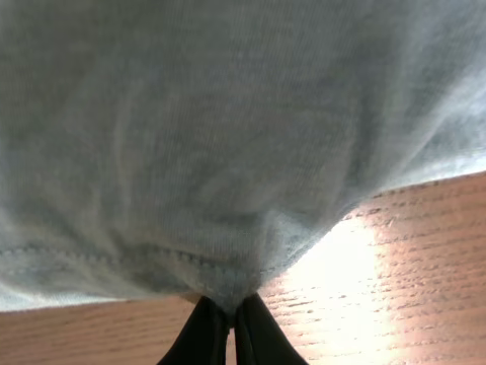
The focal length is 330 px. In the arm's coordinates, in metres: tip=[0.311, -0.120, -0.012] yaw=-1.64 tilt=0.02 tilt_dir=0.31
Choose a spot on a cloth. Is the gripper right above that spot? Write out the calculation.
Cloth: at (150, 140)
Where the gripper would land: (227, 299)
Offset right in the picture ≈ -0.017 m
Offset up in the picture ≈ 0.049 m
Picture right, in the arm's axes = (cos(yaw), sin(yaw)) = (cos(-1.64), sin(-1.64)) = (-0.069, -0.998)
Picture up, in the arm's axes = (-sin(yaw), cos(yaw)) = (0.998, -0.069)
Move = offset right × picture right + offset up × picture up = -0.017 × (-0.069, -0.998) + 0.049 × (0.998, -0.069) = (0.050, 0.014) m
Goal = tip + move = (0.311, -0.120) + (0.050, 0.014) = (0.361, -0.106) m
Distance to move = √(0.050² + 0.014²) = 0.052 m
Lined up (within 0.02 m)? 0.052 ≥ 0.02, so no
